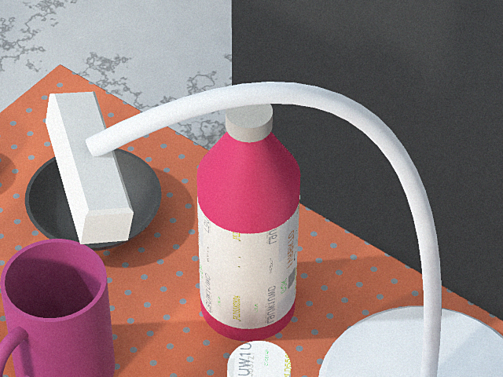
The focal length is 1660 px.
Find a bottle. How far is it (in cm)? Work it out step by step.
Pixel: (248, 228)
Edge pixels: (198, 224), (298, 221)
Span in pixels = √((298 − 198)² + (224 − 221)²) = 100 px
Actual span ≈ 6.7 cm
Distance = focal length × actual span ÷ span in pixels = 1660 × 6.7 ÷ 100 = 111.2 cm
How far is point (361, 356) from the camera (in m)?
1.144
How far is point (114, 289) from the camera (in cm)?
120.5
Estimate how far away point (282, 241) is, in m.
1.105
